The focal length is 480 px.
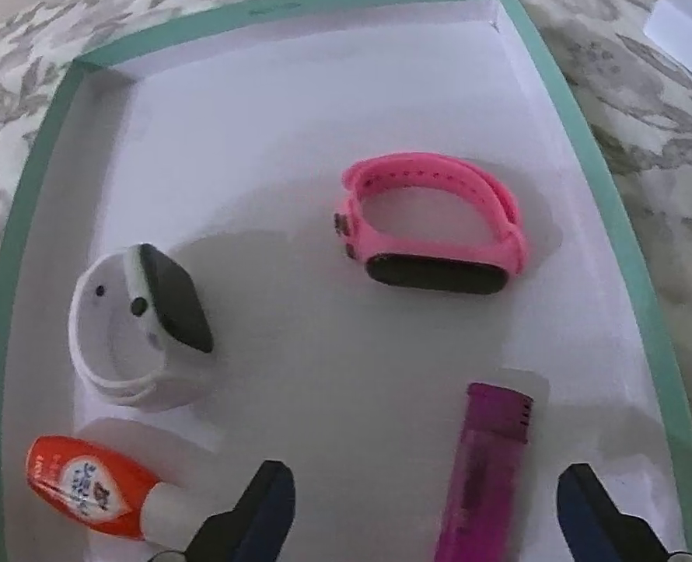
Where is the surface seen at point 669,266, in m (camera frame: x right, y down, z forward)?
(0.123, -0.009, 0.153)

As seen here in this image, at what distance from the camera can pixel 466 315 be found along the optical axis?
15.1 cm

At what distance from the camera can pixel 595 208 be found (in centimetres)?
14.9

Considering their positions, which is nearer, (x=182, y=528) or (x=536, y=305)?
(x=182, y=528)

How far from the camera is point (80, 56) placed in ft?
0.691

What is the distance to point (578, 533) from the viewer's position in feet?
0.266

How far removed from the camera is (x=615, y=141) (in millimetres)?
183

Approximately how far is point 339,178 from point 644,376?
0.130m

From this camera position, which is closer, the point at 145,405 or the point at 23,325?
the point at 145,405

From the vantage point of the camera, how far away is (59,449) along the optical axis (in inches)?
5.09

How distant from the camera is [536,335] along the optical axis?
5.72 inches

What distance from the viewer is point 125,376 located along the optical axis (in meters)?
0.154

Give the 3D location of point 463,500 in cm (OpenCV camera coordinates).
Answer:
(3.1, 6.0, 11.8)

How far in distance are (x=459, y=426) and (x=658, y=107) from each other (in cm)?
18.8

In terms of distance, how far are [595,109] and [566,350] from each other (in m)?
0.124

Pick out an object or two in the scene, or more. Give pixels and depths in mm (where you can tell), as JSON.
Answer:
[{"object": "orange bottle", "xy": [91, 486], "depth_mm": 121}, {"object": "pink band", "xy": [433, 246]}, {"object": "white watch", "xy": [141, 331]}, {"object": "purple lighter", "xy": [480, 518], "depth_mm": 115}, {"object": "teal-rimmed white tray", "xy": [616, 230], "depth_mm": 137}]

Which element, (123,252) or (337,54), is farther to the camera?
(337,54)

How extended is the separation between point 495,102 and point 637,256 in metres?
0.100
